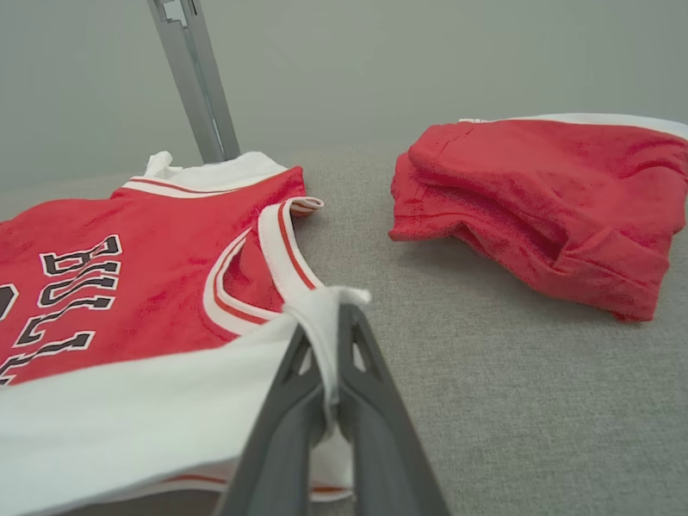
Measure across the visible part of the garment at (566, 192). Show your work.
Actual size ≈ 14.0 cm
Edges: (415, 142), (679, 230)
Size in the image = √((679 − 415)² + (230 − 142)²) = 278 px
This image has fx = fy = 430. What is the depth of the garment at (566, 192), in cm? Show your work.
Depth = focal length × actual size ÷ size in the image = 430 × 14.0 ÷ 278 = 21.7 cm
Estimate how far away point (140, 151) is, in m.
0.78
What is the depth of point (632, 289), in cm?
19.7
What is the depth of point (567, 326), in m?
0.21
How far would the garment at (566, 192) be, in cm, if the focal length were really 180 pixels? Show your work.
Depth = focal length × actual size ÷ size in the image = 180 × 14.0 ÷ 278 = 9.1 cm
